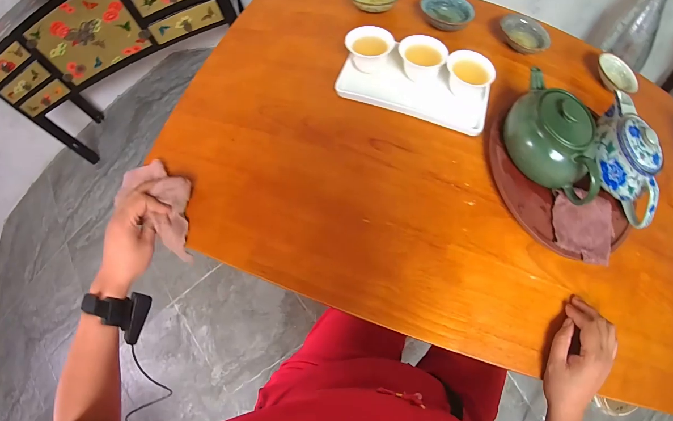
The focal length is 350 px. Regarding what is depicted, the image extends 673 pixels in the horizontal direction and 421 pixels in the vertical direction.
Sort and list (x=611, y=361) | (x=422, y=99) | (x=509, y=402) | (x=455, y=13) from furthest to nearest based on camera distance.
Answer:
(x=509, y=402)
(x=455, y=13)
(x=422, y=99)
(x=611, y=361)

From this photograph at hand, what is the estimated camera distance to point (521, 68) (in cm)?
47.9

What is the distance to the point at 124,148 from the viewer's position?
4.569 ft

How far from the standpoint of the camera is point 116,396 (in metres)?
0.318

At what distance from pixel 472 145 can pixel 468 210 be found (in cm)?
9.4

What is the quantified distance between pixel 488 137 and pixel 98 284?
520 millimetres

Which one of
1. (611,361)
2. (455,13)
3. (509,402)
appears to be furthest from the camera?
(509,402)

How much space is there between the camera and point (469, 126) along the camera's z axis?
0.432 meters

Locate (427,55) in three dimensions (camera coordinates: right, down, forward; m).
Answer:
(0.123, -0.208, 0.424)

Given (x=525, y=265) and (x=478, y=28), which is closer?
(x=525, y=265)

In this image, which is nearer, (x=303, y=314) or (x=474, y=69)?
(x=474, y=69)

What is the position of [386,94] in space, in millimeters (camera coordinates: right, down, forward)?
(69, -160, 458)

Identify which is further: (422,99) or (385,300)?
(422,99)

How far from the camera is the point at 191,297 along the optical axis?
1.133m

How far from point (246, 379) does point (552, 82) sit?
3.772ft

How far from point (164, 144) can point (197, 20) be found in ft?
2.226

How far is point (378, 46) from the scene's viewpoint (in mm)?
435

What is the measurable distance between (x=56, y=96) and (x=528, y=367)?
1496 mm

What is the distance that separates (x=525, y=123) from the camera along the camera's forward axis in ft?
1.198

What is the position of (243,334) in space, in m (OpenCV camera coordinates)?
(-0.309, 0.410, 1.076)

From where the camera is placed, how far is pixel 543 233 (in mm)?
371

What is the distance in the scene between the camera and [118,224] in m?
0.365

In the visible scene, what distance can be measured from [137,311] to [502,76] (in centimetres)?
62.6
